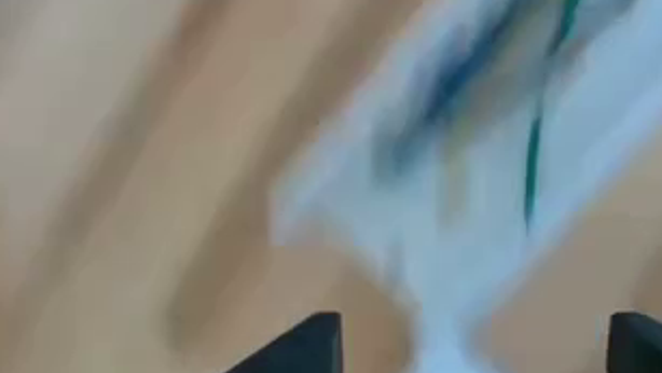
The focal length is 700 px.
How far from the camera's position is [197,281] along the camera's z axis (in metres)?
0.216

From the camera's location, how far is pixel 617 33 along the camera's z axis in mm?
192

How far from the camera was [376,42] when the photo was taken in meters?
0.209

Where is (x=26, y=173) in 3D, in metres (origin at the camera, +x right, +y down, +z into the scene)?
(-0.098, -0.004, 0.236)

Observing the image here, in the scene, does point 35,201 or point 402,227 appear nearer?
point 402,227

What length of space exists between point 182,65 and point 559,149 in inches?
4.66

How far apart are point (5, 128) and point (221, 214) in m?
0.082

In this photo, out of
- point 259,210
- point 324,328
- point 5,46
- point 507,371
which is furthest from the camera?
point 5,46

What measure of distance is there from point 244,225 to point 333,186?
0.098ft

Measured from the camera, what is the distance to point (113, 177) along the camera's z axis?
22.7cm

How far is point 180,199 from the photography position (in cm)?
22.0

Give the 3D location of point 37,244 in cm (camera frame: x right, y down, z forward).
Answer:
(-9.3, 1.9, 23.2)

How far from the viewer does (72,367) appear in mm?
224

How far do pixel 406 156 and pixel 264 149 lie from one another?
0.044 meters

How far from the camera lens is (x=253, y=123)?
0.217 metres

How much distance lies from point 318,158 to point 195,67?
50 millimetres

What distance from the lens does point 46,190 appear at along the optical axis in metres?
0.233

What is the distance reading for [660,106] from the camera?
18.6cm

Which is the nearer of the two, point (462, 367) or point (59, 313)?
point (462, 367)

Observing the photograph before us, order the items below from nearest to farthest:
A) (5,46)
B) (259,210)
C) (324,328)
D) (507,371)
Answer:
(324,328), (507,371), (259,210), (5,46)

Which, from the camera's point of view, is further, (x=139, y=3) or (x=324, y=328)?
(x=139, y=3)

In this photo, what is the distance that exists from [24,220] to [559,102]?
172 mm

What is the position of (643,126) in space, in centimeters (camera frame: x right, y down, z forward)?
(8.6, -1.7, 18.7)
